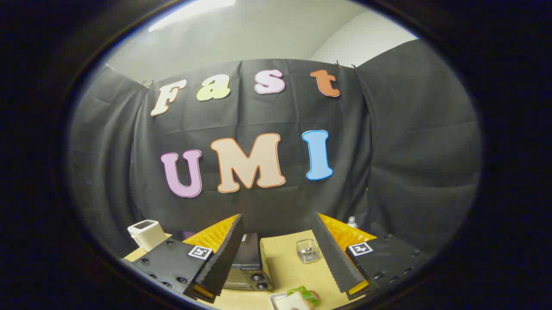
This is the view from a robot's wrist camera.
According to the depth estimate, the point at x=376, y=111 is seventy-four centimetres from the camera.
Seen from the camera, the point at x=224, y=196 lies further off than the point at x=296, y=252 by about eighteen centimetres.
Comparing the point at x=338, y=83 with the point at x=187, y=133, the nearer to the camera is the point at x=187, y=133.
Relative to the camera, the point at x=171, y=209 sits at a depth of sixty-four centimetres.
